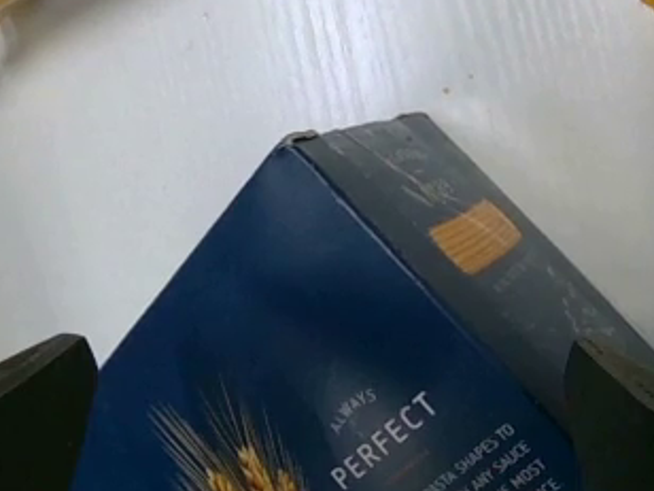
Question: Does the spot at pixel (x=196, y=290) or the spot at pixel (x=9, y=194) sit farther from the camera?
Answer: The spot at pixel (x=9, y=194)

Question: The spot at pixel (x=39, y=245) closer than the spot at pixel (x=523, y=130)? Yes or no?
Answer: No

Question: What's the range from the camera to the spot at pixel (x=287, y=436)?
Answer: 17.4 centimeters

Question: How far does the spot at pixel (x=419, y=472) lie from the point of view of this shot?
Answer: 16.1 centimeters

